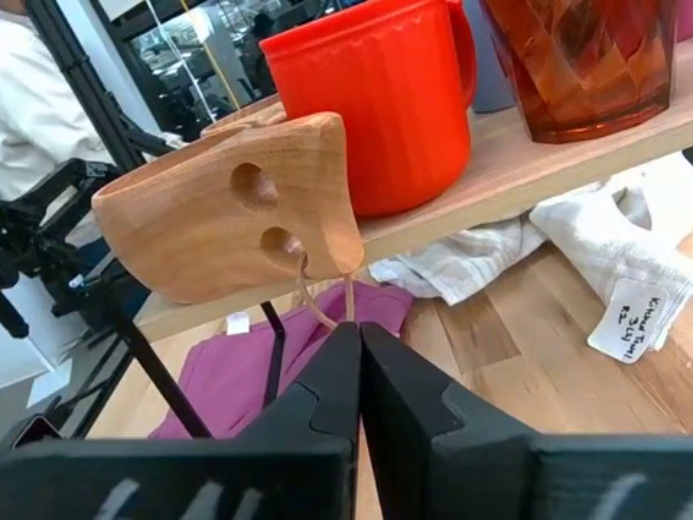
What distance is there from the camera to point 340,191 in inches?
6.83

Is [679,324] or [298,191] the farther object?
[679,324]

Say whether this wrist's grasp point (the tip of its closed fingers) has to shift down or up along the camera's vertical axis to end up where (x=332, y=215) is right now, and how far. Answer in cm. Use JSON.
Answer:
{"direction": "up", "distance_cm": 3.5}

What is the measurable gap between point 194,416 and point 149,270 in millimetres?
91

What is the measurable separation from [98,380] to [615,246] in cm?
53.1

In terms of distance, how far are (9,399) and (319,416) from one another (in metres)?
3.18

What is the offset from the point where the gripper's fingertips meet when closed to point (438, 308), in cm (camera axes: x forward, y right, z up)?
(29.5, 7.3, -2.2)

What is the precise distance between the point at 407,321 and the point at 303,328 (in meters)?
0.11

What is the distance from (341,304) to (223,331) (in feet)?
0.46

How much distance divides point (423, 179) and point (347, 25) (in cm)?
7.2

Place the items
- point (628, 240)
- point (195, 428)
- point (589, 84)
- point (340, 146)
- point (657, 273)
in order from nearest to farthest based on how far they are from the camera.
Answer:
point (340, 146) < point (589, 84) < point (195, 428) < point (657, 273) < point (628, 240)

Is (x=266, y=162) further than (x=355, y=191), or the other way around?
(x=355, y=191)

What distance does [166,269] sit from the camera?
0.20 meters

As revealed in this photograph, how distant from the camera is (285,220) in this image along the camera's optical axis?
0.575 feet

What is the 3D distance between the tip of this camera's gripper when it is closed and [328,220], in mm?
73

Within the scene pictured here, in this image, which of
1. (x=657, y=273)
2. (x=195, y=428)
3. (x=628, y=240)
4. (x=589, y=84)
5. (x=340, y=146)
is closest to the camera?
(x=340, y=146)

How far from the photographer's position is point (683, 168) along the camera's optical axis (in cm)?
40.1

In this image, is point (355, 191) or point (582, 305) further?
point (582, 305)

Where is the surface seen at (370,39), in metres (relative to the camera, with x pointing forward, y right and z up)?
(0.177, 0.009, 0.083)

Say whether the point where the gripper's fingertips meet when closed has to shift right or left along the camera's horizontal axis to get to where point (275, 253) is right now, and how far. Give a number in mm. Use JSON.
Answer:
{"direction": "left", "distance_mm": 34}

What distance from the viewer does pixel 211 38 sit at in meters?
3.72

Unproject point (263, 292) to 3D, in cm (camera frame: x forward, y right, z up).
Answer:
(21.6, -3.9, -1.5)

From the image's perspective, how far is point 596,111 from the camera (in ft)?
0.69

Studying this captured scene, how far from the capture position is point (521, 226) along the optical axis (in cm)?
42.0

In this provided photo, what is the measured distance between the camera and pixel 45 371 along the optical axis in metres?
2.70

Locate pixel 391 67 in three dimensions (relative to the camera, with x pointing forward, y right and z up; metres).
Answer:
(0.184, 0.017, 0.075)

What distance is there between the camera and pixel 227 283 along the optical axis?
21.4cm
